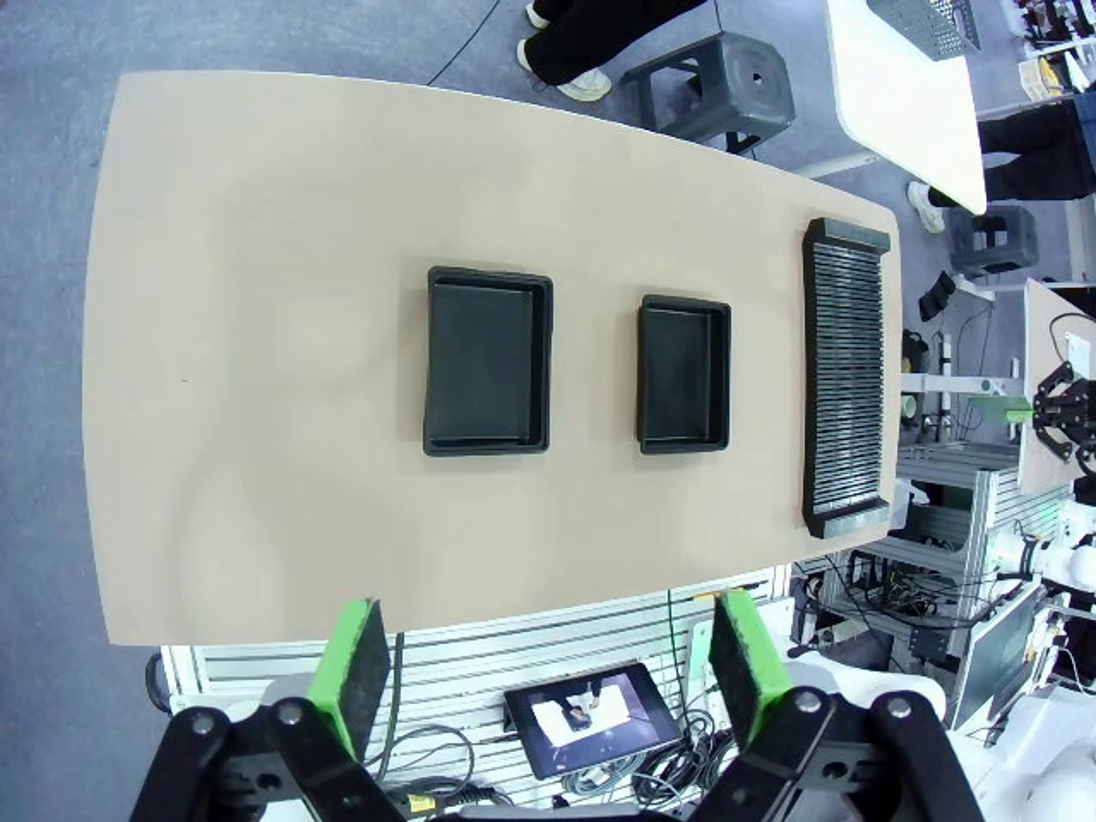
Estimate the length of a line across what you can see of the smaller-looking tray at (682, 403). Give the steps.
Real size ≈ 18.8 cm
Opposite edges: (682, 452), (685, 299)
Apparent size = √((685 − 682)² + (452 − 299)²) = 153 px
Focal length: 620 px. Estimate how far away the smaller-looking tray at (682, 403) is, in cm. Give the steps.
Depth = focal length × real size / apparent size = 620 × 18.8 / 153 = 76.2 cm
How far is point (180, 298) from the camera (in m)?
0.52
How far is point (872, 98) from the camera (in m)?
0.94
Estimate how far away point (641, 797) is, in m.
0.97
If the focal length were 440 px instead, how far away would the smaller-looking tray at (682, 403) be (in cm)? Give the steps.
Depth = focal length × real size / apparent size = 440 × 18.8 / 153 = 54.1 cm
